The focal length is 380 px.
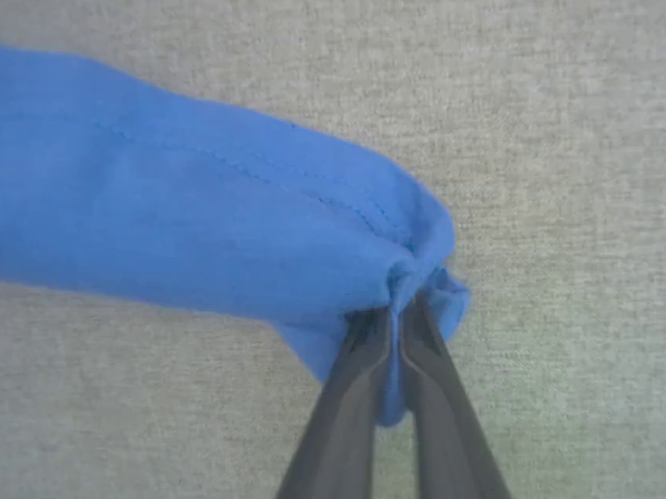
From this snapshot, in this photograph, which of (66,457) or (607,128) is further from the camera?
(66,457)

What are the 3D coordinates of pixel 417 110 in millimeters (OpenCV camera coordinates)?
(22, -36, 97)

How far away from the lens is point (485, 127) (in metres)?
0.09

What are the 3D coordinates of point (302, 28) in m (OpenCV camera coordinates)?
(-0.007, -0.058, 0.103)

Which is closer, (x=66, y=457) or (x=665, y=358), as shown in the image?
(x=665, y=358)

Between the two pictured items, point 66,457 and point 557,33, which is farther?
point 66,457

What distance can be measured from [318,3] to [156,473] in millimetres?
137

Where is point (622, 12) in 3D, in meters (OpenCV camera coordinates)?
(0.070, -0.058, 0.085)

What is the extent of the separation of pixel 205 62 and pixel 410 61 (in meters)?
0.06

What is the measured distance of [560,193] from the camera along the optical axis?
0.09m

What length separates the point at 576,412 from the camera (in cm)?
9.0

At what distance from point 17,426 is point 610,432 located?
0.565ft

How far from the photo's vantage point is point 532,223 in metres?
0.09

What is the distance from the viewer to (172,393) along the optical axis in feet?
0.37

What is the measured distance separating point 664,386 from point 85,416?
0.527ft

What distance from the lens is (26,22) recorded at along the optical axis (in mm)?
118

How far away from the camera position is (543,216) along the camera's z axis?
9.1cm

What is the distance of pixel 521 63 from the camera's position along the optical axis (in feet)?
0.30

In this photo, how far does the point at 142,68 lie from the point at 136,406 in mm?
95

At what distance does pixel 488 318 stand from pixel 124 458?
0.11 m

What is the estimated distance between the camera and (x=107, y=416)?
118 mm
